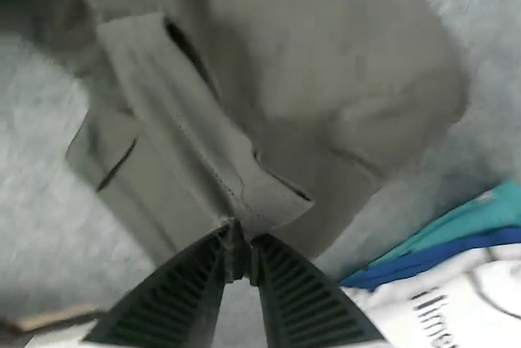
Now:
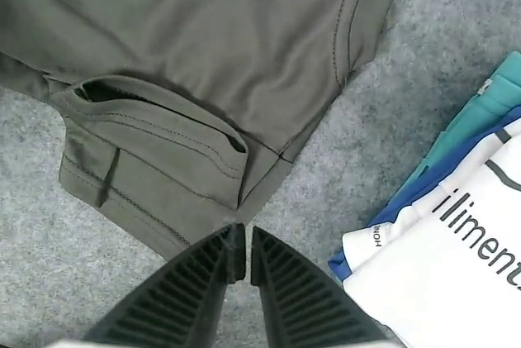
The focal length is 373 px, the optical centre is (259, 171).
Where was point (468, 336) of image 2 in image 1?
out of view
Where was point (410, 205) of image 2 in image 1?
[390, 283]
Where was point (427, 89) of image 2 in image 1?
[433, 179]
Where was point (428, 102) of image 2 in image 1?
[430, 190]
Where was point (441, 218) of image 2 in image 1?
[414, 308]
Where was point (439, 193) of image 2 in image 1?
[419, 283]
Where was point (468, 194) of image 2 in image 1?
[444, 296]
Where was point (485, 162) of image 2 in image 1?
[467, 271]
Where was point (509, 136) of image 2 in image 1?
[496, 258]
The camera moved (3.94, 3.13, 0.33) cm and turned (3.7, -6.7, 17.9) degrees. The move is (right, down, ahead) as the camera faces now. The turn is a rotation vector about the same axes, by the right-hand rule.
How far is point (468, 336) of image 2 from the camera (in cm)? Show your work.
Match in image 1: out of view, so can't triangulate
Depth ≈ 20.4 cm
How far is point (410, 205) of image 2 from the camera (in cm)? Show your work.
Match in image 1: (390, 283)
Lens distortion: small
Corrected for the turn = (390, 283) rotated by (-3.7, 6.7, -17.9) degrees = (479, 260)
Parallax in x = 479 - 410 = 69 px
Pixels from centre = 479 - 259 = 220 px
Depth = (focal length × move right - pixels from centre × move ahead) / parallax = (373 × 3.94 - 220 × 0.33) / 69 = (1469.62 - 72.6) / 69 = 1397.02 / 69 = 20.2 cm
